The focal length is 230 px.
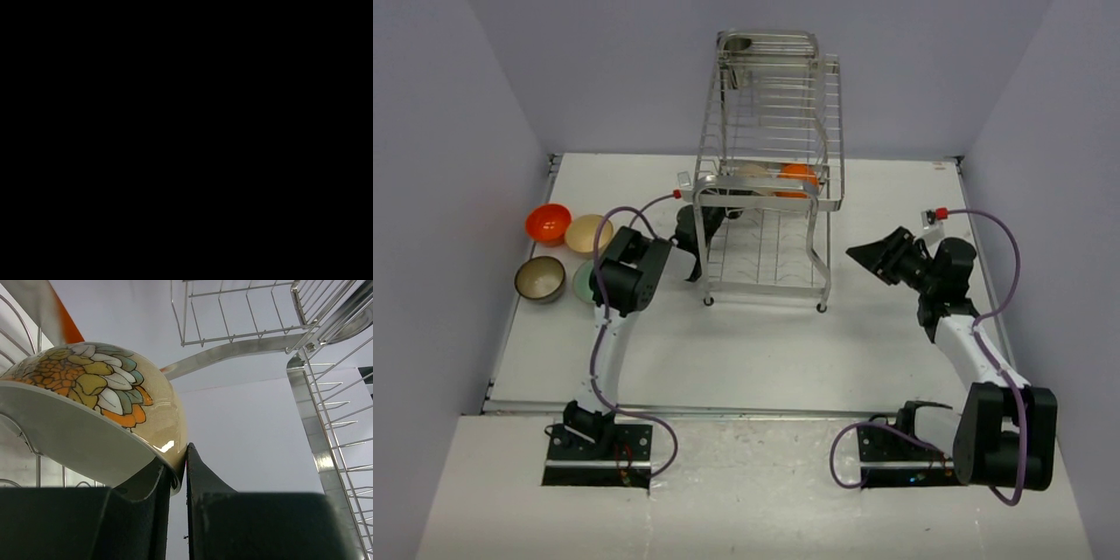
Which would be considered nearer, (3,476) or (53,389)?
(53,389)

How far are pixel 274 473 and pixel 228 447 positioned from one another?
17.4 cm

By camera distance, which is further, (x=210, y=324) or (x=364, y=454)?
(x=364, y=454)

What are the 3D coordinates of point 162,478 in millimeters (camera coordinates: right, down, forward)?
(-12, 24, 99)

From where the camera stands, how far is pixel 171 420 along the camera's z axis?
0.395ft

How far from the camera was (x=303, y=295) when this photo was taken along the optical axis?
0.325 metres

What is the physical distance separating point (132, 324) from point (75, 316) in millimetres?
87

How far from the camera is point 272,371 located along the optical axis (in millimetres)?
739

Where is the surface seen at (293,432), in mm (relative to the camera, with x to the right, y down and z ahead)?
(355, 37, 778)

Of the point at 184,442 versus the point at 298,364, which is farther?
the point at 298,364

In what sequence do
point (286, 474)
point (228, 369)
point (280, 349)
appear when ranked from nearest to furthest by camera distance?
point (280, 349) < point (228, 369) < point (286, 474)

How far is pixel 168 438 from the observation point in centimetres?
11.4

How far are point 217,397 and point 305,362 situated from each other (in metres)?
0.479

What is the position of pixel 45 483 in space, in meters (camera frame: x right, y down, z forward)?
(-0.156, 0.067, 0.243)

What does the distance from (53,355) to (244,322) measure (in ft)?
1.215

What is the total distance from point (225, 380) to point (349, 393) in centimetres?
47.9

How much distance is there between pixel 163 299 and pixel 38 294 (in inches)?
7.81

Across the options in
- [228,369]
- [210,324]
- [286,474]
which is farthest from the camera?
[286,474]

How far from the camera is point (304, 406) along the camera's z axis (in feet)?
1.127

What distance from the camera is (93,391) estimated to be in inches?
3.78

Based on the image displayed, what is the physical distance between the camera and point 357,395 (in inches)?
32.51

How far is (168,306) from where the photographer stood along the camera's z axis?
345mm

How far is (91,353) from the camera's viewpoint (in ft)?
0.368
